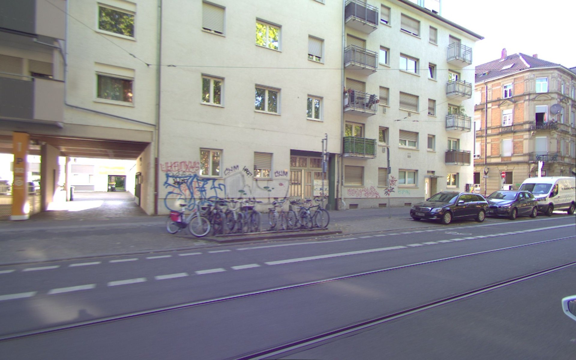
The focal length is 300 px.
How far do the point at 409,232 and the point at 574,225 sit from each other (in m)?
8.05

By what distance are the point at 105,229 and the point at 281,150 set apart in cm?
944

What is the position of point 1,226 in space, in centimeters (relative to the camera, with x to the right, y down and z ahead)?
(-893, 130, 915)

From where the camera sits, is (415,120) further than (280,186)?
Yes

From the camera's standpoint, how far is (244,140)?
1523cm

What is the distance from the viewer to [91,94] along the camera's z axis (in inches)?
475

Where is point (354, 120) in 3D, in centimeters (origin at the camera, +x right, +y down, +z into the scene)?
(423, -390, 1953)

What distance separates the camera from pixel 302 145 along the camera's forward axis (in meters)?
17.0

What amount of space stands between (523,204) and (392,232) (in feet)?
39.7

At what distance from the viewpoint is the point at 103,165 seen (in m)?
43.4

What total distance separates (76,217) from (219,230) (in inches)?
254

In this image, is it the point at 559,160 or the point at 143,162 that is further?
the point at 559,160

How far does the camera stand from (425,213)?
45.4ft

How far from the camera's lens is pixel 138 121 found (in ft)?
42.4

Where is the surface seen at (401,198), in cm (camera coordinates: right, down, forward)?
(819, 114, 2170)

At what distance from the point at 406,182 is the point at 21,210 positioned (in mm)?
21830

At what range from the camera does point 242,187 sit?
15210mm

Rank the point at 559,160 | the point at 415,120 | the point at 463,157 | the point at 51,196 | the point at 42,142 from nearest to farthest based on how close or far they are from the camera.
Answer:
the point at 42,142 < the point at 51,196 < the point at 415,120 < the point at 463,157 < the point at 559,160

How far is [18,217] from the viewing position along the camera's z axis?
429 inches

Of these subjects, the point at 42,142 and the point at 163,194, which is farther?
the point at 42,142

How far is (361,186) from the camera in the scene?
19.7 meters

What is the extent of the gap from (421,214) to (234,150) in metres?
9.54

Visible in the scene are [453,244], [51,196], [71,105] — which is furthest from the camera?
[51,196]
